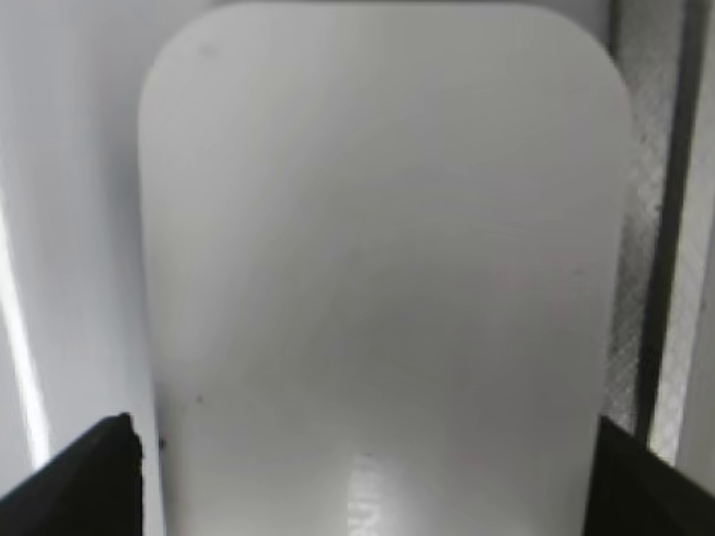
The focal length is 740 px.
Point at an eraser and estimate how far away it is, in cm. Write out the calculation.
Pixel: (380, 346)
Edges: (154, 348), (605, 348)
Size in the image = 605 - 154 = 451 px
Actual size ~ 5.9 cm
Depth = focal length * actual size / size in the image = 740 * 5.9 / 451 = 9.7 cm
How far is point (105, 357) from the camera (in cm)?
14.7
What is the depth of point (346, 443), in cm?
10.1
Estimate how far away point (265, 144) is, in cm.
9.1
